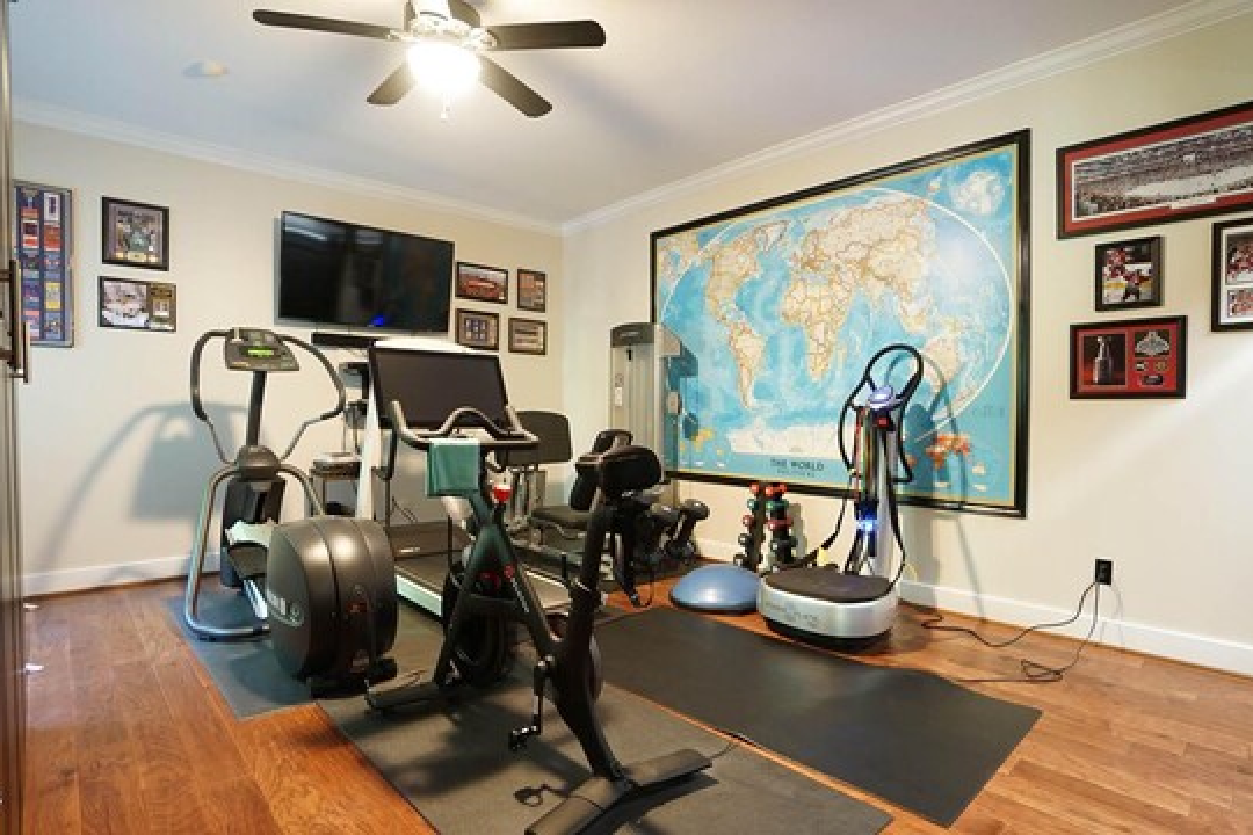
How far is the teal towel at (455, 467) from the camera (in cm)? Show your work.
Edge pixels: (455, 437), (455, 496)
Physical size ~ 19.1 cm
Size in the image = 496 - 437 = 59 px
Focal length ~ 620 px
Depth = focal length * physical size / size in the image = 620 * 19.1 / 59 = 200.7 cm
